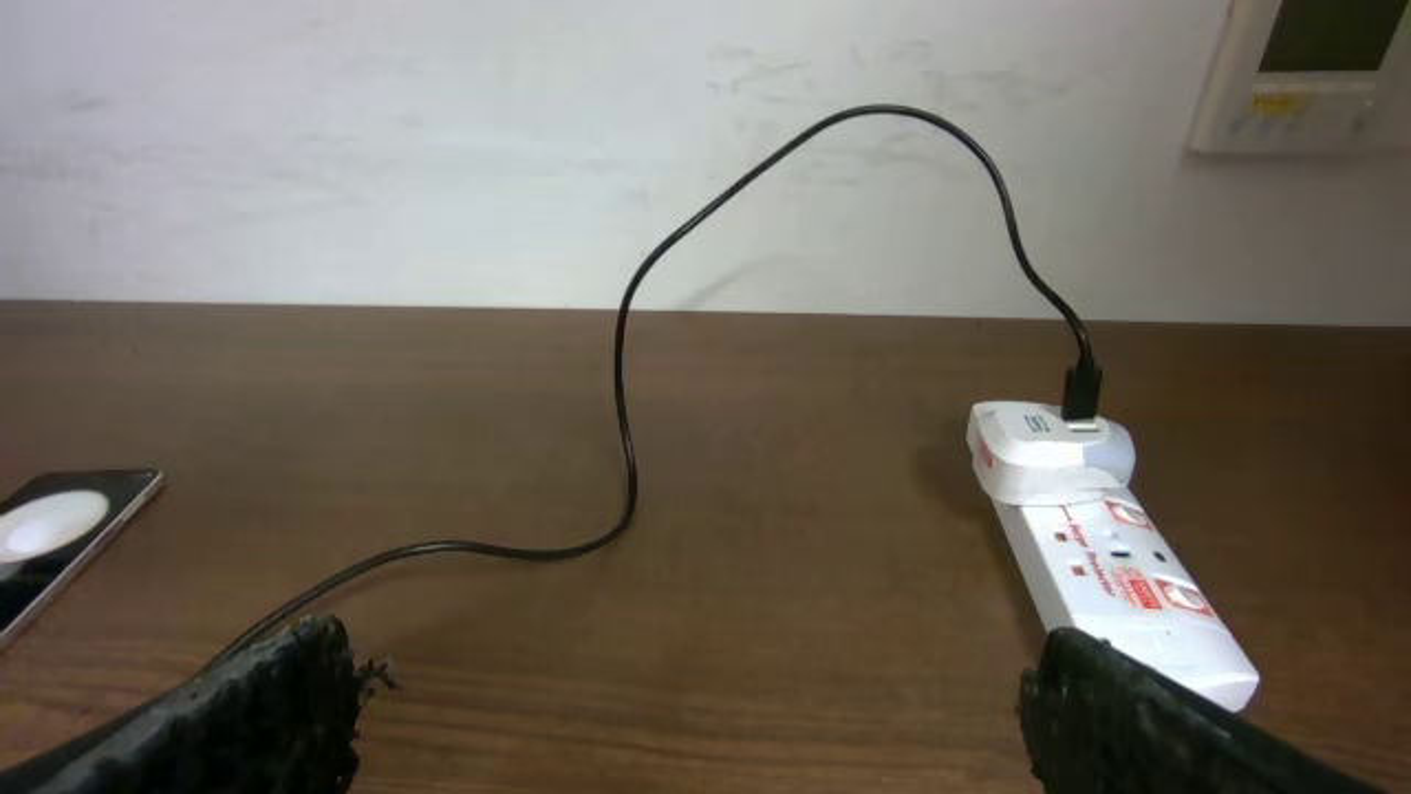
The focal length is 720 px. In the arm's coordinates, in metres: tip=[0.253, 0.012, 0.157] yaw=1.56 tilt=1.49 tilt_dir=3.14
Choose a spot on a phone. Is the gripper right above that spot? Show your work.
Phone: at (71, 508)
Spot straight below the gripper: below the picture
Error right in the picture ≈ -0.346 m
Error up in the picture ≈ 0.236 m
Picture right, in the arm's axes = (cos(yaw), sin(yaw)) = (cos(1.56), sin(1.56)) = (0.011, 1.000)
Picture up, in the arm's axes = (-sin(yaw), cos(yaw)) = (-1.000, 0.011)
Move = error right · picture right + error up · picture up = -0.346 · (0.011, 1.000) + 0.236 · (-1.000, 0.011) = (-0.240, -0.343) m
New position = tip + move = (0.253, 0.012) + (-0.240, -0.343) = (0.013, -0.331) m
Distance to move = √((-0.240)² + (-0.343)²) = 0.419 m
Lined up (within 0.02 m)? 0.419 ≥ 0.02, so no
